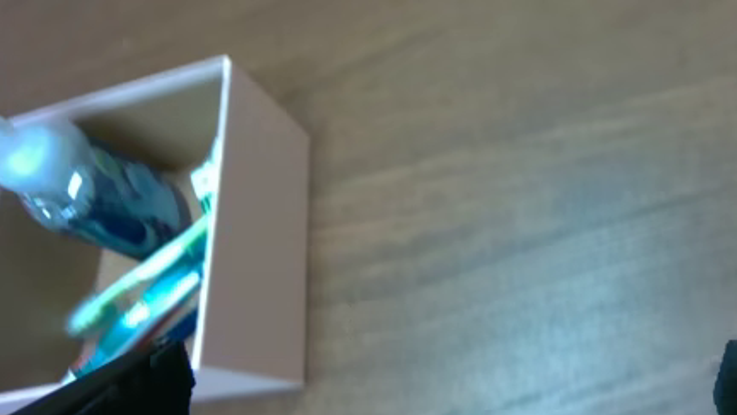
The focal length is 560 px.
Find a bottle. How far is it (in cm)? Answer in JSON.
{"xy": [96, 195], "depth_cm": 34.3}
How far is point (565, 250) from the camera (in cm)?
33.8
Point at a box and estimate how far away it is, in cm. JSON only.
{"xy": [24, 272], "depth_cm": 37.5}
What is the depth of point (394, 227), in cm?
37.8
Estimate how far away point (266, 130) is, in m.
0.367
